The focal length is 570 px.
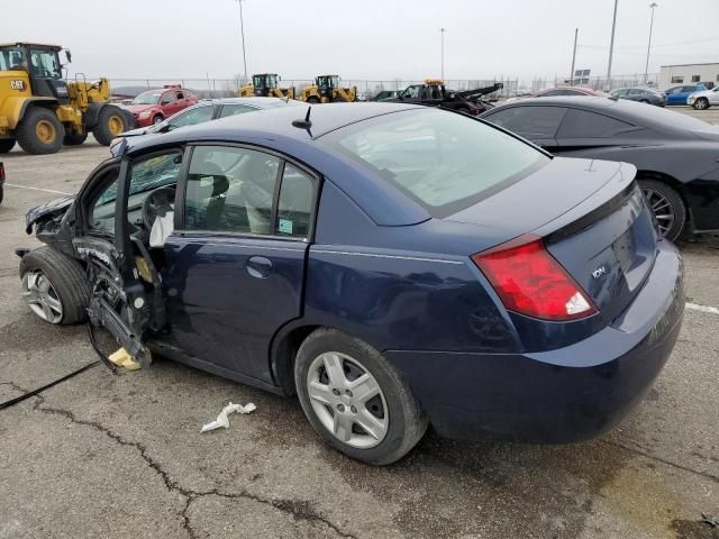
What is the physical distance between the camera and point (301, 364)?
99.6 inches

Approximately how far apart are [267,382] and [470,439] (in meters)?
1.06

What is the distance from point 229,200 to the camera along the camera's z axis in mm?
2779

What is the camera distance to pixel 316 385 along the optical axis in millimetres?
2516

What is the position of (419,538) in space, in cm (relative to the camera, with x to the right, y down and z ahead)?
(22, 100, 212)

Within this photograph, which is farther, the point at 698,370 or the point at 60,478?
the point at 698,370

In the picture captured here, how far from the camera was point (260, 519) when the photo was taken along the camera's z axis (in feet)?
7.44

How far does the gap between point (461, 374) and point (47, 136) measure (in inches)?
742

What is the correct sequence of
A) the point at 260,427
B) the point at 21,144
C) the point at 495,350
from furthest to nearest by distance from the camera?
the point at 21,144 > the point at 260,427 > the point at 495,350

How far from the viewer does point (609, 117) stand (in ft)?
17.8

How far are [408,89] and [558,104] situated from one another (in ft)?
64.2

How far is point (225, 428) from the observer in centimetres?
288

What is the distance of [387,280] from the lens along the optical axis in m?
2.11

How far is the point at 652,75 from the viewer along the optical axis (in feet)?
225

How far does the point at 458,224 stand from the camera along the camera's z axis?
2125 mm

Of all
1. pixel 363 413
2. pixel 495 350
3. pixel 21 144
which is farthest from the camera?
pixel 21 144

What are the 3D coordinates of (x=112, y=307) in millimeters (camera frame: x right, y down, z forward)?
(-1482, 226, 3420)

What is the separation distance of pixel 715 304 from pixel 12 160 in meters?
17.9

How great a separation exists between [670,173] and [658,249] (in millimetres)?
2810

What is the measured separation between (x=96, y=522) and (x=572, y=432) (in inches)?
74.7

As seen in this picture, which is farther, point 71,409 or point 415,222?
point 71,409

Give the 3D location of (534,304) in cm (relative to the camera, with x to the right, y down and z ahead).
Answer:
(59, 12, 193)

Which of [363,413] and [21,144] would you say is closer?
[363,413]
